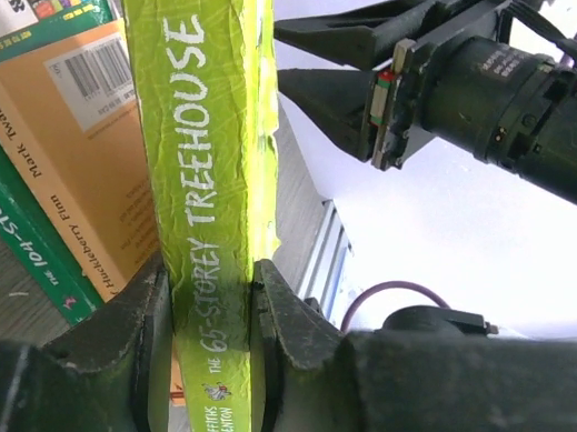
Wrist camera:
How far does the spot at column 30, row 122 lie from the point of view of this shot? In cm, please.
About 16.9 cm.
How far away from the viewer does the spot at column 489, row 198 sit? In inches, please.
About 24.7 in.
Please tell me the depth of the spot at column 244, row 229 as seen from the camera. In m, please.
About 0.113 m.
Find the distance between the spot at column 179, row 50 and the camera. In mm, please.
About 87 mm.
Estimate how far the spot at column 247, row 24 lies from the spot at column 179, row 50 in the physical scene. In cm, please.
About 1.3 cm.
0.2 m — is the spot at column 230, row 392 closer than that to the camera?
Yep.
